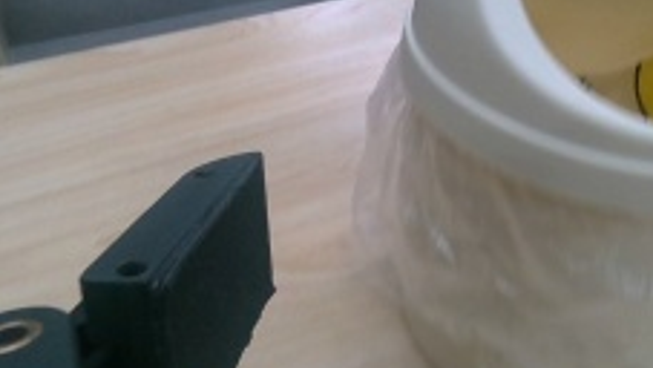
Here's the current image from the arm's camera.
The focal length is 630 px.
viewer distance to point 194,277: 7.5 cm
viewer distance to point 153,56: 43.7 cm
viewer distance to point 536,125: 14.7 cm
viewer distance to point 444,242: 19.3 cm
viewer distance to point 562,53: 19.8 cm
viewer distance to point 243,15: 163.7 cm
